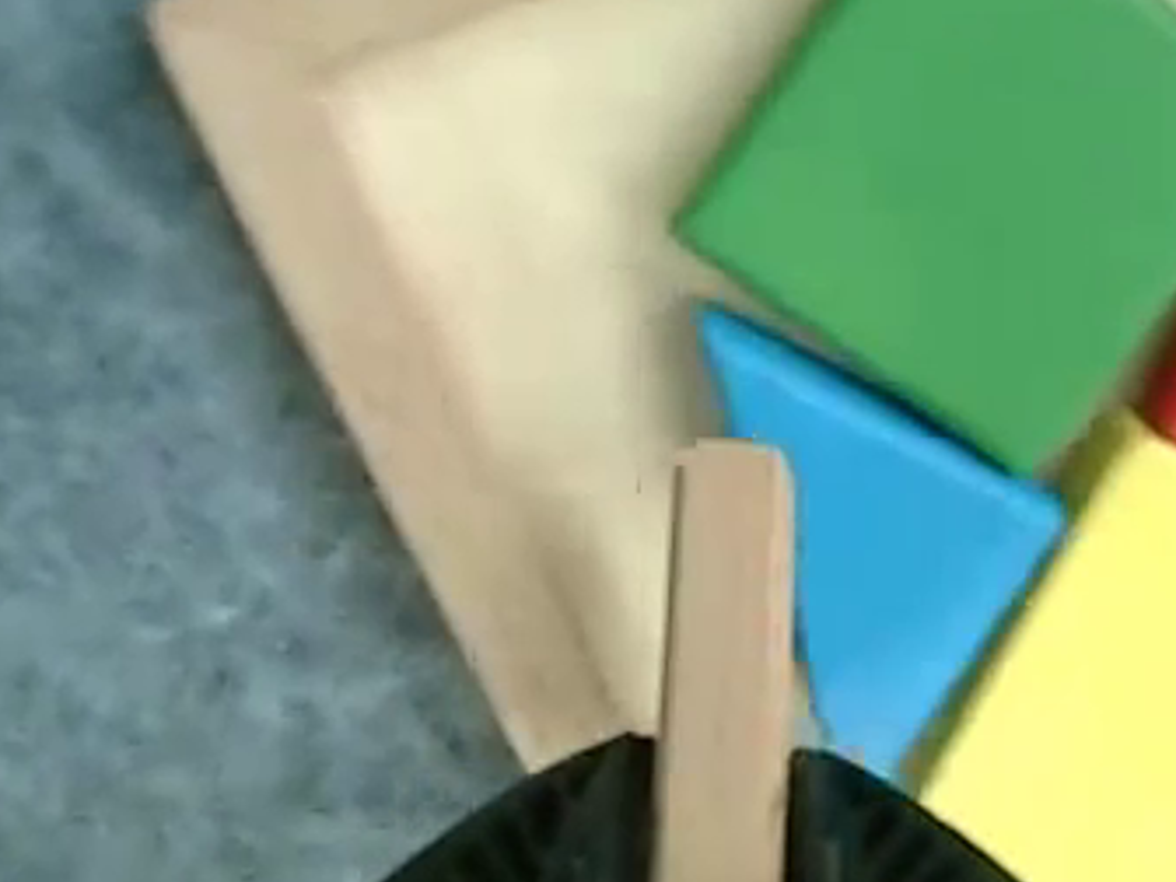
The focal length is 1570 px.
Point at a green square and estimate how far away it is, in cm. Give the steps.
Position in the image: (988, 169)
Opposite edges: (810, 30), (1174, 303)
Size in the image = √((1174 - 810)² + (303 - 30)²) = 455 px
True size ≈ 3.5 cm
Distance from the camera = focal length × true size / size in the image = 1570 × 3.5 / 455 = 12.1 cm
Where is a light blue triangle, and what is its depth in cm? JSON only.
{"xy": [929, 544], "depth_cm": 12.9}
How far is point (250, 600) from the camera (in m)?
0.14
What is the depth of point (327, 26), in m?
0.11
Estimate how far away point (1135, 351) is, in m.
0.13
